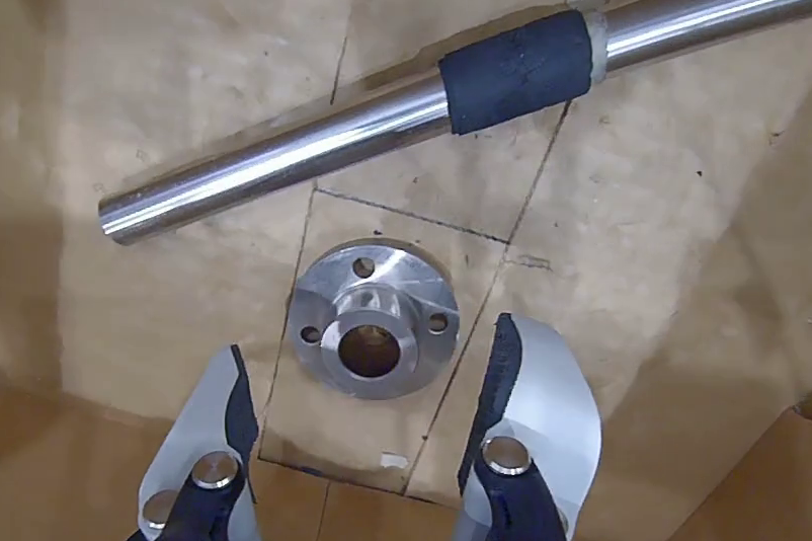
1. I need the width of the metal flange at pixel (373, 321). Answer in centimetres. Return JSON.
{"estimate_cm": 5.4}
2. Out of the steel rod at pixel (320, 140) and the metal flange at pixel (373, 321), which is closer in? Return JSON.
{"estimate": "steel rod"}
